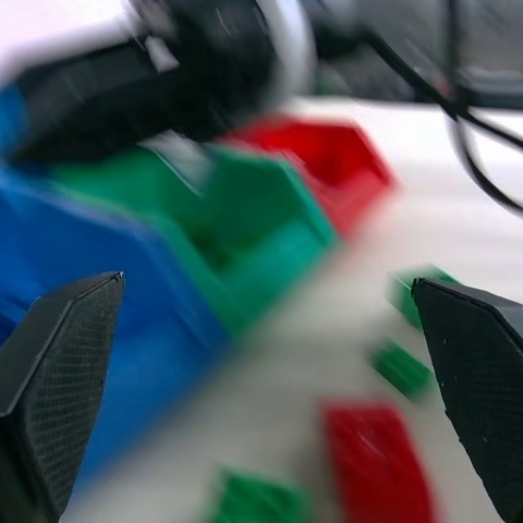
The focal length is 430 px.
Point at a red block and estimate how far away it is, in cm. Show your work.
Location: (381, 484)
Edge pixels: (334, 473), (416, 456)
Size in pixels = √((416 − 334)² + (473 − 456)²) = 84 px
Real size ≈ 3.0 cm
Depth = focal length × real size ÷ size in pixels = 430 × 3.0 ÷ 84 = 15.4 cm
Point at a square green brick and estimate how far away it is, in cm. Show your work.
Location: (251, 500)
Edge pixels: (220, 496), (307, 496)
Size in pixels = 307 − 220 = 87 px
Real size ≈ 2.9 cm
Depth = focal length × real size ÷ size in pixels = 430 × 2.9 ÷ 87 = 14.3 cm
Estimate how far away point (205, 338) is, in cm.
18.6
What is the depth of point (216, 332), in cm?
19.1
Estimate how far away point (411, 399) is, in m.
0.200
